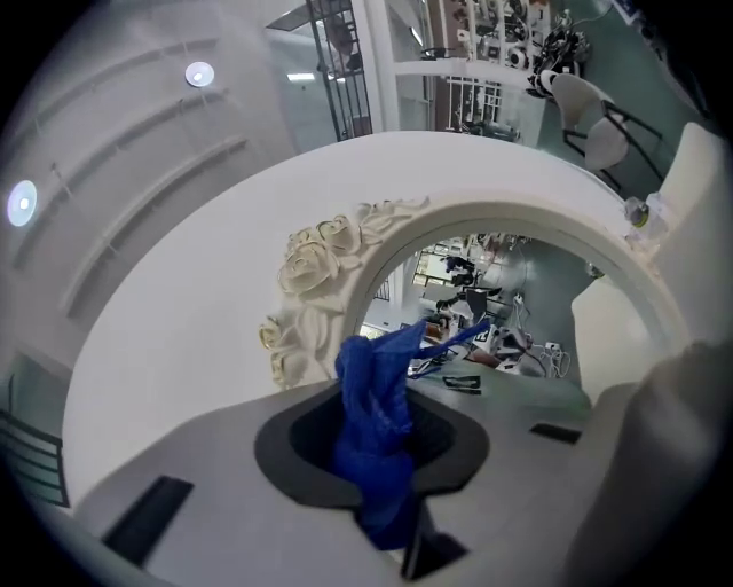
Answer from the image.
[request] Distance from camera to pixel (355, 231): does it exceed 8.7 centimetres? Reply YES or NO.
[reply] YES.
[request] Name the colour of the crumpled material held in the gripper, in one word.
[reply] Blue
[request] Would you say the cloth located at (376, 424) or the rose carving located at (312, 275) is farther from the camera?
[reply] The rose carving.
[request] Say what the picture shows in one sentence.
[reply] The picture shows a gripper holding a piece of blue material near a mirror with a rose-decorated frame in a cluttered indoor workspace.
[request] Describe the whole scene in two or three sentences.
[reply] A wide fisheye view shows a gripper holding crumpled blue material in front of a mirror with a pale frame decorated with carved roses. A large white surface curves behind the mirror, and the mirror reflects a cluttered room. Beyond it are a chair, shelves or racks of equipment, and a ceiling with round lights.
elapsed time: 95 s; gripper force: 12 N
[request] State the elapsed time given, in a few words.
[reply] 95 s
